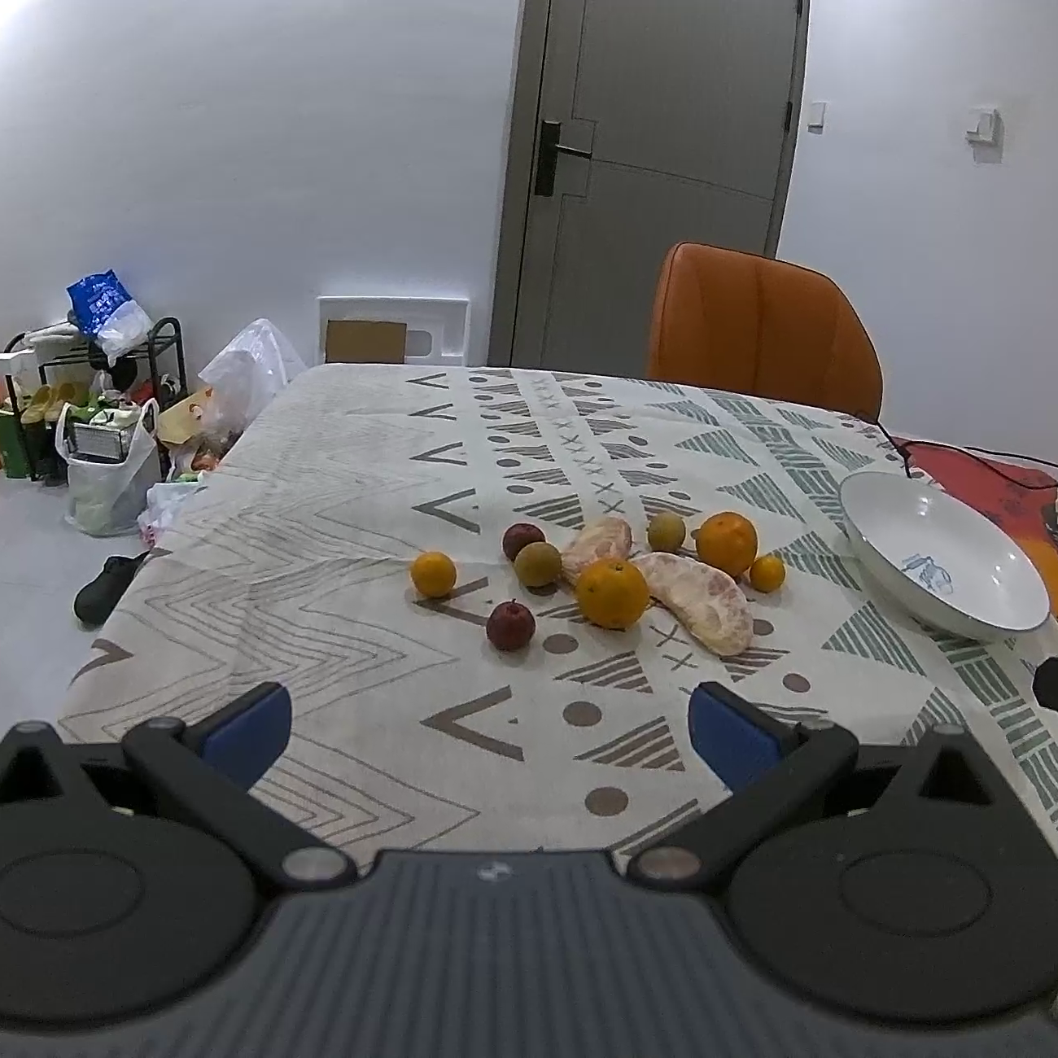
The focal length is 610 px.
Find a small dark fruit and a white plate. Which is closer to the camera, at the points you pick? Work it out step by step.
Small dark fruit: at (509, 626), depth ≈ 29.7 cm
White plate: at (930, 548), depth ≈ 41.8 cm
Depths: 29.7 < 41.8
Closer to the camera: small dark fruit
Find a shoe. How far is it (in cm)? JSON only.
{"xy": [93, 604], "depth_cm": 122.5}
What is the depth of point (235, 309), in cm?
165.7
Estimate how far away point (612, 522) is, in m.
0.383
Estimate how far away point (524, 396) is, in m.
0.585
